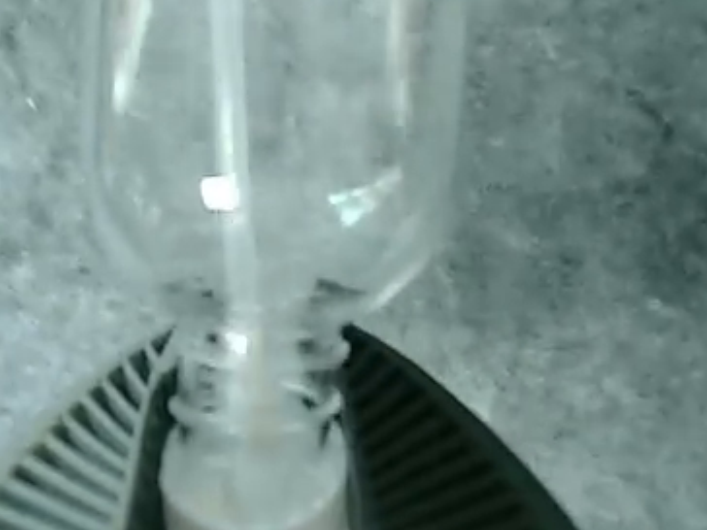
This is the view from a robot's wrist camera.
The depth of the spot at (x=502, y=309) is 0.197m.
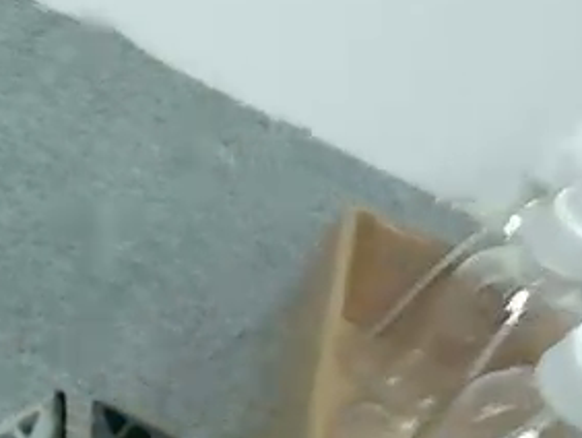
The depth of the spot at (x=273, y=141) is 0.483m.
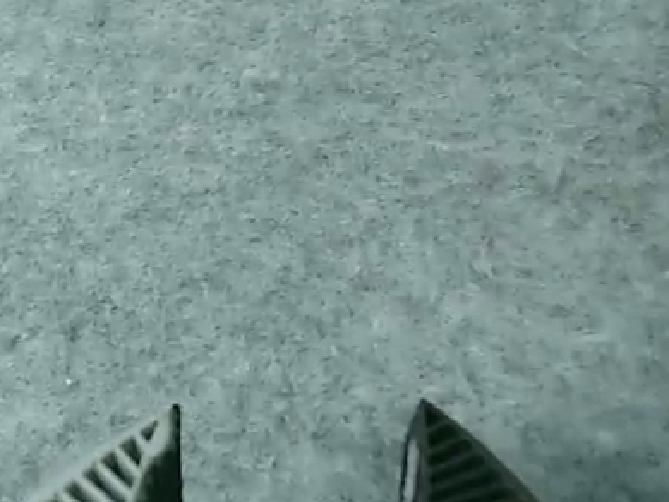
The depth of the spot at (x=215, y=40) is 0.303m.
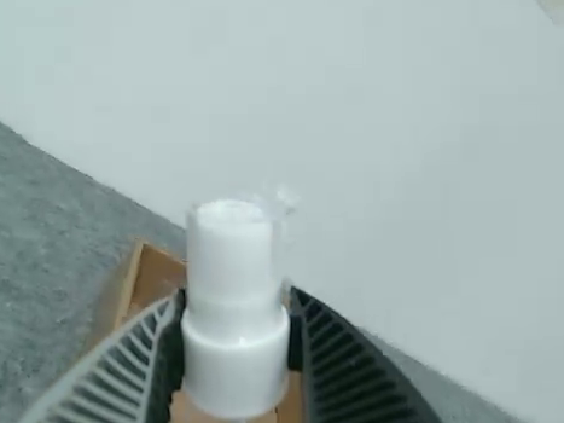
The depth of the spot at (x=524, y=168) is 0.541m.
